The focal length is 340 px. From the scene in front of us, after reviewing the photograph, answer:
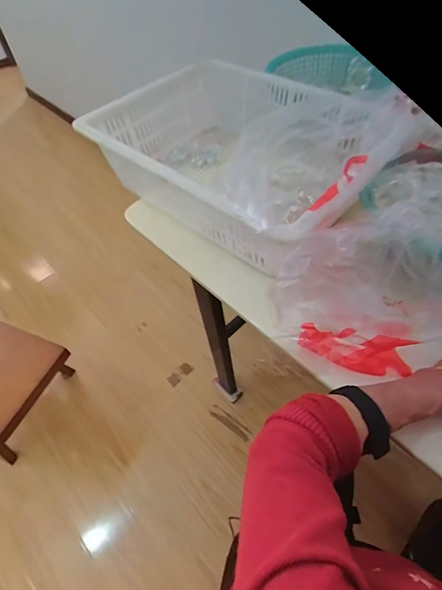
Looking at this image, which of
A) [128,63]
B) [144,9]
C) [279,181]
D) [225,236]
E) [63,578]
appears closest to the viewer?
[225,236]

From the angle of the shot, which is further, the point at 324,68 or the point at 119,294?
the point at 119,294

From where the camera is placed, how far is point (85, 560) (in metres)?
0.987

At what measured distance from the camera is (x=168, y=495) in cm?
106.2

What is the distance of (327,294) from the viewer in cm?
41.8

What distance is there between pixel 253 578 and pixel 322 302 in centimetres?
29.7

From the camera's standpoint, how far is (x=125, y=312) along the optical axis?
1554mm

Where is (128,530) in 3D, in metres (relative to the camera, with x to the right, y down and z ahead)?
(-0.280, 0.715, 1.024)

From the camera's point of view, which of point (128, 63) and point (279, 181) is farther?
point (128, 63)

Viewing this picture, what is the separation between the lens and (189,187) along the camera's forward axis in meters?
0.472

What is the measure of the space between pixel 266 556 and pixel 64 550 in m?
1.122

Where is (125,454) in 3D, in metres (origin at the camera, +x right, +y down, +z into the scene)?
(-0.326, 0.546, 1.156)

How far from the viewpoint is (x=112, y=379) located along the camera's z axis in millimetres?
1351

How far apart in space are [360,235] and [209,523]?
3.329 feet

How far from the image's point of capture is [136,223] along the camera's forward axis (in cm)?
64.1

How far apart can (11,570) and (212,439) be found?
683mm

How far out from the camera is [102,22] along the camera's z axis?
1607mm

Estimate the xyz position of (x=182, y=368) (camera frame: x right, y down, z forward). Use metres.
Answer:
(-0.154, 0.289, 1.329)

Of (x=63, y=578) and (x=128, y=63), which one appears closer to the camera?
(x=63, y=578)

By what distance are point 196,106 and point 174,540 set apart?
1192 mm

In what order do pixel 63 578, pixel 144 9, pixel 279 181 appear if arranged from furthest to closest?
pixel 144 9, pixel 63 578, pixel 279 181

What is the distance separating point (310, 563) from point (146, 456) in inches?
42.46

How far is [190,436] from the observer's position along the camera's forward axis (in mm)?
1190
